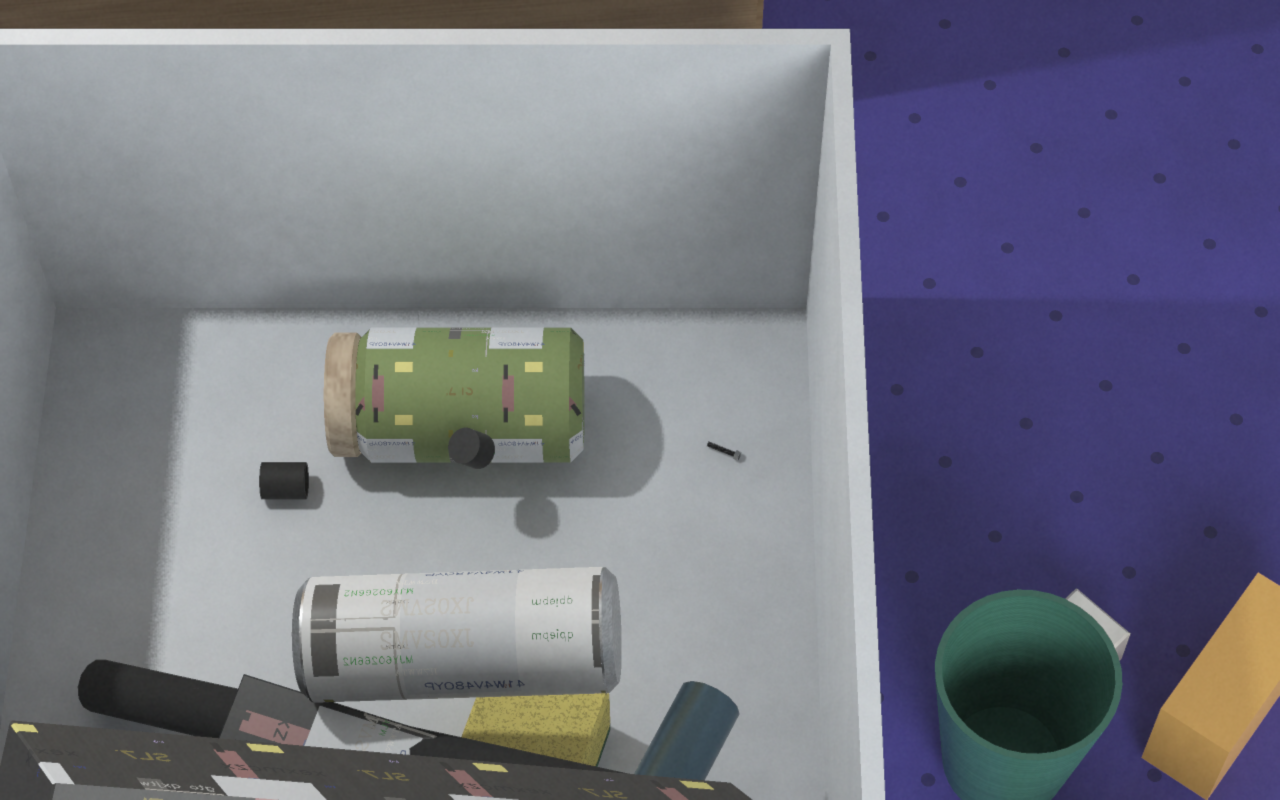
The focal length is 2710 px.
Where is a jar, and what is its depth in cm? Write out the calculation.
Location: (454, 390)
Endpoints: (324, 394), (584, 394)
Size in the image = 584 - 324 = 260 px
True size ~ 12.4 cm
Distance from the camera = focal length * true size / size in the image = 2710 * 12.4 / 260 = 129.2 cm
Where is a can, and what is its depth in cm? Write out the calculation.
Location: (457, 635)
Endpoints: (292, 640), (620, 629)
Size in the image = sqrt((620 - 292)**2 + (640 - 629)**2) = 328 px
True size ~ 13.7 cm
Distance from the camera = focal length * true size / size in the image = 2710 * 13.7 / 328 = 113.2 cm
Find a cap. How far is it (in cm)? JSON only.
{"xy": [471, 448], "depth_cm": 127.5}
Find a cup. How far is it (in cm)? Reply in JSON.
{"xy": [1022, 694], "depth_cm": 125.8}
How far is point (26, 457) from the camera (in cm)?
131.9
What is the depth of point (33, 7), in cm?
130.9
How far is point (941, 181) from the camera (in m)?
1.426
